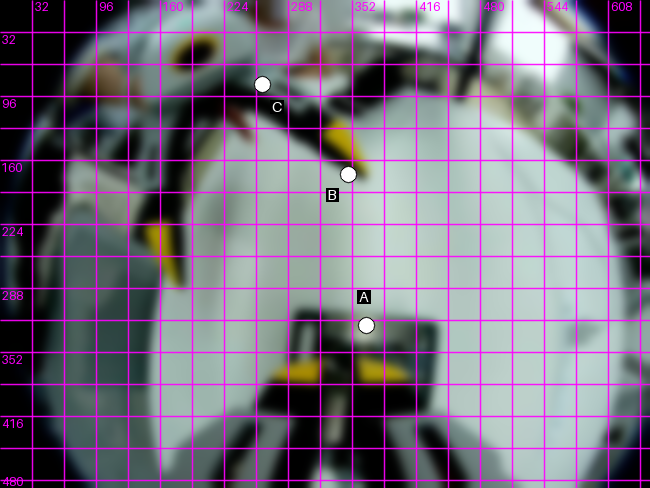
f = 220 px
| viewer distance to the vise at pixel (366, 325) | 15.1cm |
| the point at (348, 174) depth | 25.7cm |
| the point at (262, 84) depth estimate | 11.1cm |
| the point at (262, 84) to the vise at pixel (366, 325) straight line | 19.2cm |
